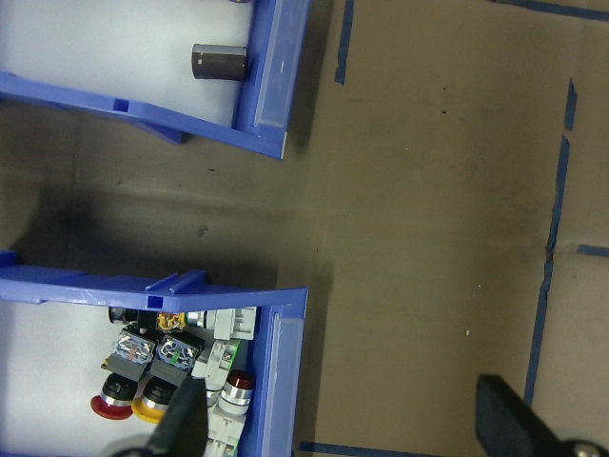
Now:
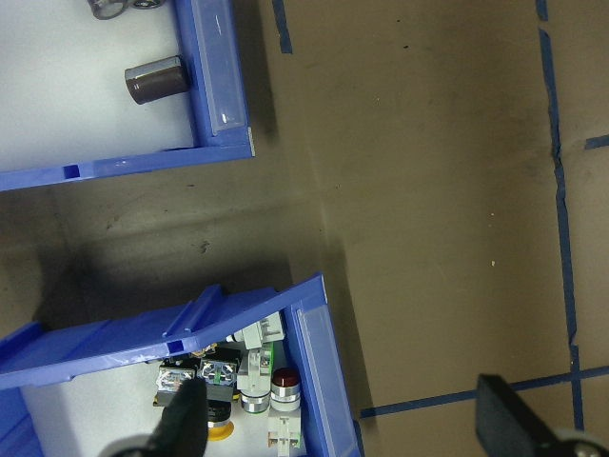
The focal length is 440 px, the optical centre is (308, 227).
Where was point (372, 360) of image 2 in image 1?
[326, 393]
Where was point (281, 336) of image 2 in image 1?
[250, 337]
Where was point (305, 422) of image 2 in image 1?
[245, 433]
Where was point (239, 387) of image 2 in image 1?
[194, 373]
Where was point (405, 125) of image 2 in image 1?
[424, 179]
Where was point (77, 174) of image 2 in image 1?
[125, 109]
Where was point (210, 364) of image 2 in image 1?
[173, 342]
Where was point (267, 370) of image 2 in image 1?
[227, 365]
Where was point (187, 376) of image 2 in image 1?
[147, 348]
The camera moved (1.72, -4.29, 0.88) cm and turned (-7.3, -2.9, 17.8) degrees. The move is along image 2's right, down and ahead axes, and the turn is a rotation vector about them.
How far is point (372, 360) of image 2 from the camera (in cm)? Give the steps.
Match in image 1: (326, 393)
Lens distortion: small
Without the rotation = (326, 393) rotated by (7.3, 2.9, -17.8) degrees = (387, 317)
Shift in y = 317 − 360 = -43 px
Pixels from centre = 317 − 227 = 90 px
Depth = (focal length × move down − pixels from centre × move ahead) ÷ shift = (440 × (-4.29) − 90 × 0.88) ÷ (-43) = (-1887.6 − 79.2) ÷ (-43) = -1966.8 ÷ (-43) = 45.7 cm
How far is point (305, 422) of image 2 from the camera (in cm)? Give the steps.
Match in image 1: (245, 433)
Lens distortion: small
Without the rotation = (245, 433) rotated by (7.3, 2.9, -17.8) degrees = (324, 374)
Shift in y = 374 − 422 = -48 px
Pixels from centre = 374 − 227 = 147 px
Depth = (focal length × move down − pixels from centre × move ahead) ÷ shift = (440 × (-4.29) − 147 × 0.88) ÷ (-48) = (-1887.6 − 129.36) ÷ (-48) = -2016.96 ÷ (-48) = 42.0 cm
